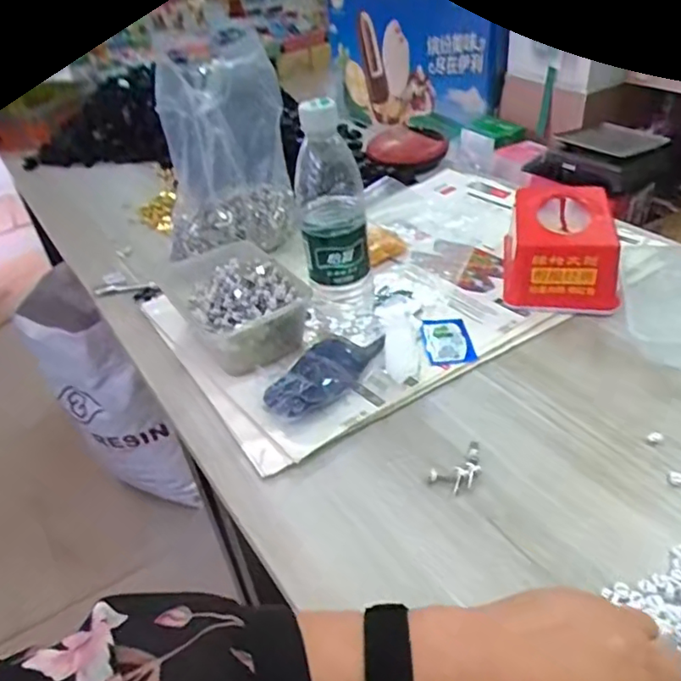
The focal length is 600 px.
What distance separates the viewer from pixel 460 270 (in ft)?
2.200

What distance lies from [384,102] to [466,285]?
185.0 centimetres

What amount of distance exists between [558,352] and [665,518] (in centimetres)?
18.3

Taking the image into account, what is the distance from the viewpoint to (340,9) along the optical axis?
6.948 ft

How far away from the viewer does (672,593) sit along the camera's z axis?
1.230 ft

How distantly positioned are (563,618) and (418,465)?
188 millimetres

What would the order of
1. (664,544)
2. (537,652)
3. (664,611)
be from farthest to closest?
(664,544) → (664,611) → (537,652)

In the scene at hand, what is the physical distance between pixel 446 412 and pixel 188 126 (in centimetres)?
36.8

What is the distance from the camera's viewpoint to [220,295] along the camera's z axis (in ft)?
1.868

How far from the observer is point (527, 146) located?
1913 millimetres

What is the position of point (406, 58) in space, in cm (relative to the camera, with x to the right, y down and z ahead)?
(23.3, -98.5, 208.6)

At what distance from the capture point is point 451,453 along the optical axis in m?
0.474

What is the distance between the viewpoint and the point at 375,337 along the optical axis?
59.4 centimetres

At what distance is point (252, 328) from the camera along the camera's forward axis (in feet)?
1.733

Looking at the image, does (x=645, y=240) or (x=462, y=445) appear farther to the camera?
(x=645, y=240)

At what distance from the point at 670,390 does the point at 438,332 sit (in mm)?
207

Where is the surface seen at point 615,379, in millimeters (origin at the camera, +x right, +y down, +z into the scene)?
(242, 34, 524)

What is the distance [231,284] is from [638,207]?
4.831 ft

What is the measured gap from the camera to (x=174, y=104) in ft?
1.854

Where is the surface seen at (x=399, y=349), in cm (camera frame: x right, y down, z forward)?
(5.6, 0.8, 56.8)

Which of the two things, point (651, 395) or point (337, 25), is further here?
point (337, 25)

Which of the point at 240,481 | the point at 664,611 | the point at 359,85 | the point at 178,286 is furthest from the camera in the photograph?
the point at 359,85

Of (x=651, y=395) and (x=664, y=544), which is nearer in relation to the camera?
(x=664, y=544)
